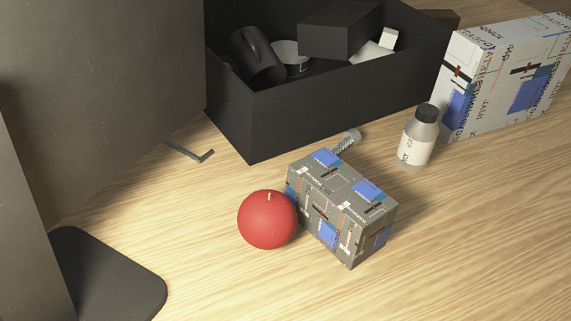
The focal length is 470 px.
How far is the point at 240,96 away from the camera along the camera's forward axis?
0.615m

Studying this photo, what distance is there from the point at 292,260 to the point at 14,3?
379 mm

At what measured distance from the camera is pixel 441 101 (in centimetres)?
72.5

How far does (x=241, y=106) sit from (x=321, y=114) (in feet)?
0.419

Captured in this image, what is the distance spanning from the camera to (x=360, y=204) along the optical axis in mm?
520

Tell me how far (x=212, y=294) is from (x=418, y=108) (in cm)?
36.0

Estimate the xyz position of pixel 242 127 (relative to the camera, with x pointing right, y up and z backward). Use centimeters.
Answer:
(-5.9, 4.5, -64.2)

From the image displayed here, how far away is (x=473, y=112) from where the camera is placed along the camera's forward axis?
71.6 cm

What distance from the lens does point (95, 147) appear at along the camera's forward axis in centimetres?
42.3

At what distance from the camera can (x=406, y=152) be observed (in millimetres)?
665

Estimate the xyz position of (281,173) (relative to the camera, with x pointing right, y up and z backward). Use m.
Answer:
(-0.005, -0.018, -0.658)

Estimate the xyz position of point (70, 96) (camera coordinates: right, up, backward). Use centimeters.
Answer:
(-17.3, 5.1, -37.3)

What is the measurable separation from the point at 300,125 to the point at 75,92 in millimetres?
353

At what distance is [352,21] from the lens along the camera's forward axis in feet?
2.462

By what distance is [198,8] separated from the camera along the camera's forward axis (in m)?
0.477

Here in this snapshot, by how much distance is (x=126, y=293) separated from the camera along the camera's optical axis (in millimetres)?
487
